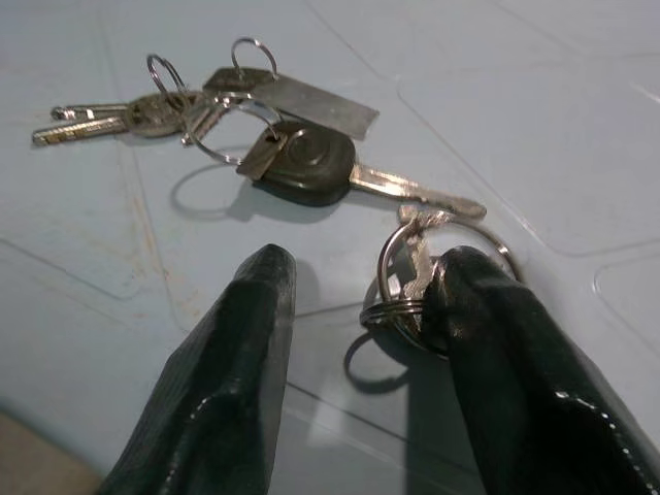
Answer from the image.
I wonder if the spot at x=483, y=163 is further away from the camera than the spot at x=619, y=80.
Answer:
no
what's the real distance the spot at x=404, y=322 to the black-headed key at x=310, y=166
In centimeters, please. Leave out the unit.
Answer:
5.5
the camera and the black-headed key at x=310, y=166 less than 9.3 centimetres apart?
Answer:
no
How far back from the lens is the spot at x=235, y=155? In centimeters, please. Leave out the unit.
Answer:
14.4
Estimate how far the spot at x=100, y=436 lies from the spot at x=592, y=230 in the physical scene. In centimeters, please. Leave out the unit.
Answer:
14.6
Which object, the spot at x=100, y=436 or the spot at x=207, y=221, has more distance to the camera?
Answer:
spot at x=207, y=221
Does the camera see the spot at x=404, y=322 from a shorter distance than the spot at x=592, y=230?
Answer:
yes
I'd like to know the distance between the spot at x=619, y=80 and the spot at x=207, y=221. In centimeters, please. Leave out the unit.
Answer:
19.0
